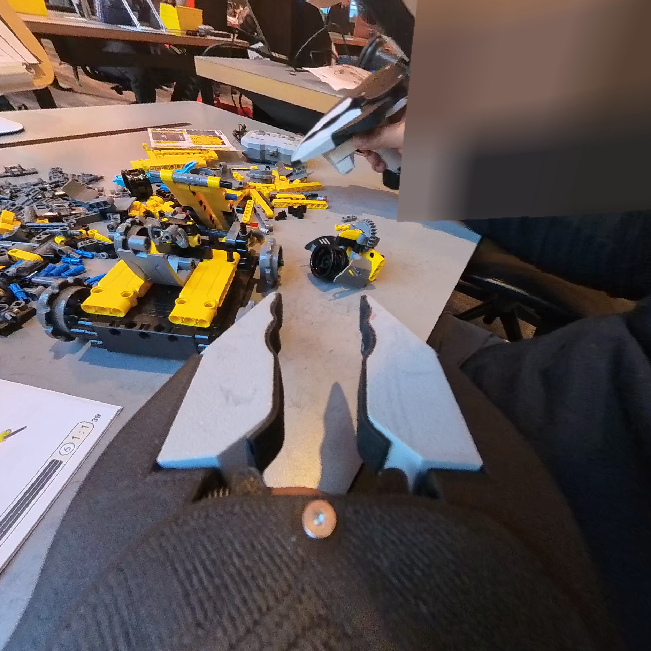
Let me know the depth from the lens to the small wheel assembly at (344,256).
24.9 cm
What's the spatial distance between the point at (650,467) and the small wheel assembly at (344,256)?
21.8 cm
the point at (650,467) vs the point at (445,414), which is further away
the point at (650,467)
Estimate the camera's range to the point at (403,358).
9.2 cm
